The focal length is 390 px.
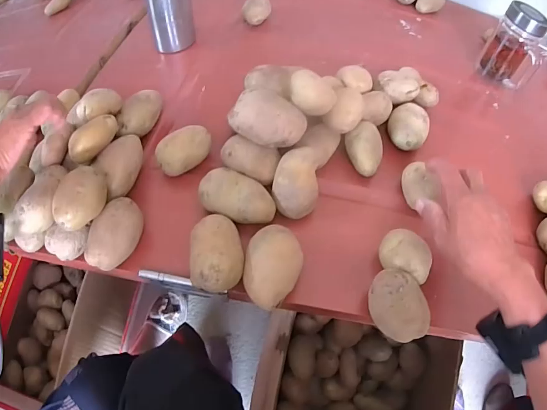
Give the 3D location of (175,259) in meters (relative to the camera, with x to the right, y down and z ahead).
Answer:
(-0.117, 0.061, 0.449)

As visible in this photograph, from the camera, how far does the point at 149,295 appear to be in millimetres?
806

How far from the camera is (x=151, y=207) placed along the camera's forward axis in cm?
47.3

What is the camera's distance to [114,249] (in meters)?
0.39

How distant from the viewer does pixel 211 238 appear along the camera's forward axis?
1.245 ft

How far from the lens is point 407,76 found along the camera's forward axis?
50.6 centimetres

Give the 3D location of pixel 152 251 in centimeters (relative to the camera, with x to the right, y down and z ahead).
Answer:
(-14.8, 5.1, 45.3)

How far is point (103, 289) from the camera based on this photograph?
1.929ft

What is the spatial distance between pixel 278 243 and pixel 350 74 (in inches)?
10.71

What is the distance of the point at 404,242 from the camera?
0.39m

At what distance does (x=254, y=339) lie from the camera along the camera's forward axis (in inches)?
30.69

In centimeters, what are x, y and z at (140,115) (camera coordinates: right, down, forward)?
(-17.8, -12.5, 48.8)

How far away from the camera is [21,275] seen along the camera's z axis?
2.301 ft
